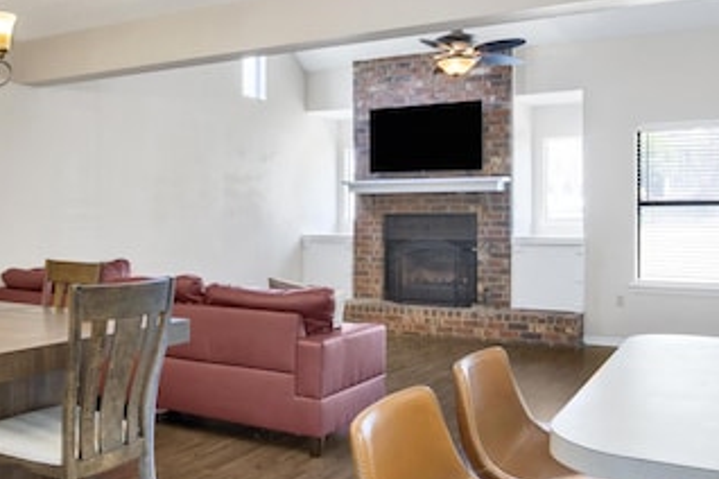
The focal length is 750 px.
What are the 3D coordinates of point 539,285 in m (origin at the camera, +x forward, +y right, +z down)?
(7.90, 1.73, 0.46)

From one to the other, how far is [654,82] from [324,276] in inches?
157

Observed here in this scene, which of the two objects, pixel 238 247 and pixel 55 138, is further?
pixel 238 247

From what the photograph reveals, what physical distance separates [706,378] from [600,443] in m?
0.60

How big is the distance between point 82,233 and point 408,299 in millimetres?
3964

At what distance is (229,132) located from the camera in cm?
773

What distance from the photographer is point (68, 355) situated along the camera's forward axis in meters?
2.31

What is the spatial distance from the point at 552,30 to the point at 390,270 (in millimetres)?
3019

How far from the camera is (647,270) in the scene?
758 centimetres

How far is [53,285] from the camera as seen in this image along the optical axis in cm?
408

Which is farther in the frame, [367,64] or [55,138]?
[367,64]

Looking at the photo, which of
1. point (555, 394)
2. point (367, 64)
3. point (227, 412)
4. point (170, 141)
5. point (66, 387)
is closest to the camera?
point (66, 387)

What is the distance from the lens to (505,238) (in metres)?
8.10

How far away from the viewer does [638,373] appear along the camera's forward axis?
64.6 inches

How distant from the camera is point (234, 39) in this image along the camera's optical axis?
4534 millimetres

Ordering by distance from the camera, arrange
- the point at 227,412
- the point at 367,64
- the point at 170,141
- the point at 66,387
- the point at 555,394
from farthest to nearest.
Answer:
the point at 367,64 > the point at 170,141 > the point at 555,394 > the point at 227,412 > the point at 66,387

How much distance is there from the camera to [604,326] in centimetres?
765

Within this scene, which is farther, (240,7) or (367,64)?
(367,64)

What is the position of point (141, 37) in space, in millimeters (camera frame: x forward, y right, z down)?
(4823, -1451, -1347)

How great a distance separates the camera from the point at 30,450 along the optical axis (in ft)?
7.72

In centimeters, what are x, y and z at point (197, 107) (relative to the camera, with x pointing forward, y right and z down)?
(724, -160, -130)

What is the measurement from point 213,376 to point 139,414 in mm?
1560

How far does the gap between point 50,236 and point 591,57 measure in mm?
5318
